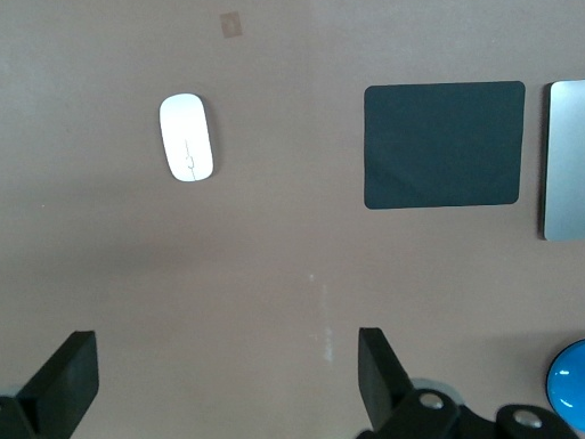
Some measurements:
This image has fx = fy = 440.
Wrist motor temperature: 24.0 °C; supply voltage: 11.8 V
Give the up/down error between the gripper's forward axis and the mouse at (186, 136), measured in the wrist camera view. (in inches) A rough figure will do. Tell me briefly. Answer: Looks like 3 in up.
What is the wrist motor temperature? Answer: 24.0 °C
Which way, and how far, should the hand shift sideways to be centered on the mouse at (186, 136) (inches)? A rough figure will do. Reply in plain English. Answer: 3 in to the left to line up with the mouse at (186, 136).
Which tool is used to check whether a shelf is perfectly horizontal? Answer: A spirit level
How far ahead along the tool axis is the mouse at (186, 136) from the TCP (inches)? A rough figure will do. Tell me briefly. Answer: Close to 16 in.
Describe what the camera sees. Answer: A white computer mouse, a dark rectangular mat and part of a silver, flat object sit on a plain greyish-beige surface. A shiny blue round object is partly visible at the lower right. Two black gripper fingers reach in from the bottom edge.
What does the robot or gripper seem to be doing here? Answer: It may be getting ready to move the mouse, perhaps onto the dark mat.
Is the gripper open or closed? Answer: Open
